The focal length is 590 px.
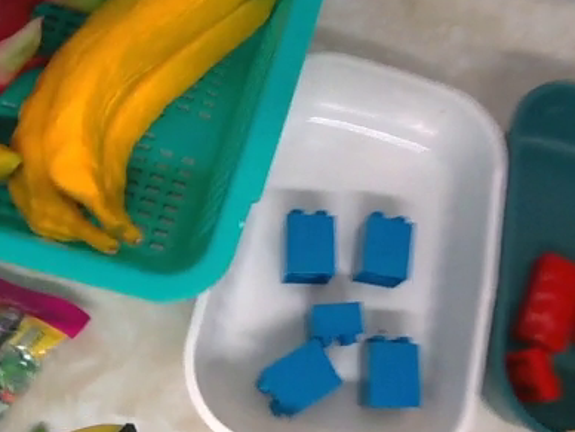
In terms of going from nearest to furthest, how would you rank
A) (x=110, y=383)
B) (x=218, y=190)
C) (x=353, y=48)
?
(x=218, y=190), (x=110, y=383), (x=353, y=48)

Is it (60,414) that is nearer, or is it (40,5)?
(60,414)

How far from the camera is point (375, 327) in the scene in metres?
0.386

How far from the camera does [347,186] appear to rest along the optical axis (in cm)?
41.6

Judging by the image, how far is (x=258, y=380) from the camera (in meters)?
0.343

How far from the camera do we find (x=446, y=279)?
388mm

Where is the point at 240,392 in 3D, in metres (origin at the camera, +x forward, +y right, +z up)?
(0.362, -0.029, -0.110)

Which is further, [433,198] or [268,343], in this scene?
[433,198]

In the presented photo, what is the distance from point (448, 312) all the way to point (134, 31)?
25.8 cm

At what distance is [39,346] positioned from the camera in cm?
33.7

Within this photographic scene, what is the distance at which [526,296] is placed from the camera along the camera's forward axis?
1.300 feet

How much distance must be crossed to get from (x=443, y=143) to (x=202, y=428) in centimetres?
25.0

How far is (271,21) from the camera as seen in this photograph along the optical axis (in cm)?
39.3

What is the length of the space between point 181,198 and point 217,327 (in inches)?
3.57

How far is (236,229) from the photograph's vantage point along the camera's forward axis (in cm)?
29.0

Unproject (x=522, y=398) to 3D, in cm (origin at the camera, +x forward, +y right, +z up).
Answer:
(35.8, 15.1, -11.8)

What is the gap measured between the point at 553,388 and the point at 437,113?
194 millimetres

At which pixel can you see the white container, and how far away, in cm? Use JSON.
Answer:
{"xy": [464, 135], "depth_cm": 39.3}
